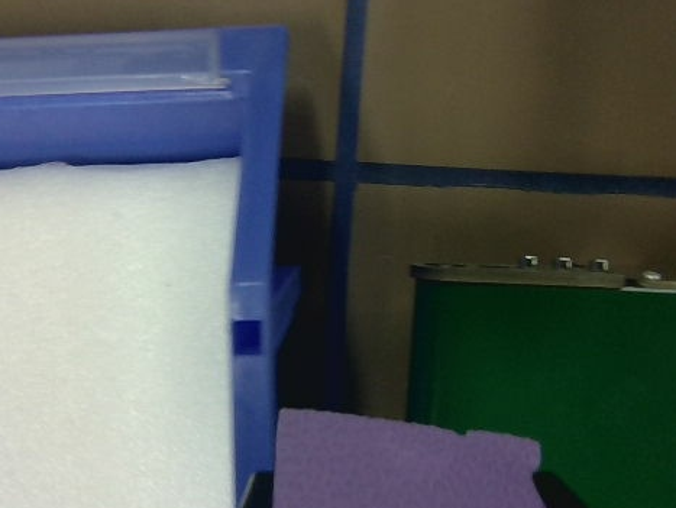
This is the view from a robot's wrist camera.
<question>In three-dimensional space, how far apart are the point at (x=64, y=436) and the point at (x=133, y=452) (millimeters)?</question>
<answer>33</answer>
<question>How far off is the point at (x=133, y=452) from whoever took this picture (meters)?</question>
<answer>0.311</answer>
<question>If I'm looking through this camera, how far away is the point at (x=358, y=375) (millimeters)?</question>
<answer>336</answer>
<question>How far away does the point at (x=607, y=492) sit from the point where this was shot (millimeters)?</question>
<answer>268</answer>
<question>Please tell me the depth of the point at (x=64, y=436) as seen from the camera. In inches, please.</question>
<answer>12.2</answer>
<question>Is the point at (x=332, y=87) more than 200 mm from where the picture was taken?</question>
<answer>yes</answer>
